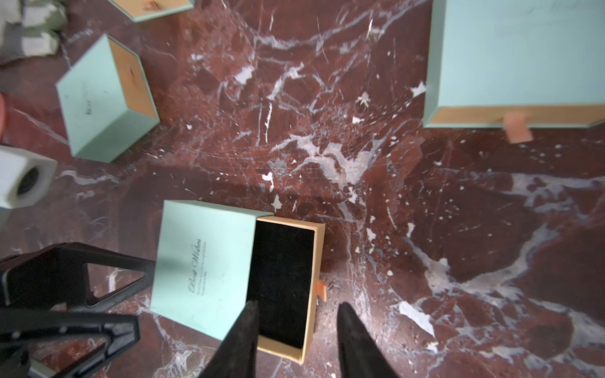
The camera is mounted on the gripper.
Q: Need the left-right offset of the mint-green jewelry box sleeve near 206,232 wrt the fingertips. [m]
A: 0.072 m to the left
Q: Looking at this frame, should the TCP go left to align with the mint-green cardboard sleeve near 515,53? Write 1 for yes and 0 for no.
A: 0
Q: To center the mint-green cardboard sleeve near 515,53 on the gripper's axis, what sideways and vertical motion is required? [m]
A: 0.120 m to the right and 0.099 m up
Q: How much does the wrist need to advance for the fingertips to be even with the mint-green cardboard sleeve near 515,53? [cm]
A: 7.5 cm
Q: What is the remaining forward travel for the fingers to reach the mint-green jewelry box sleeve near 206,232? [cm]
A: 7.5 cm
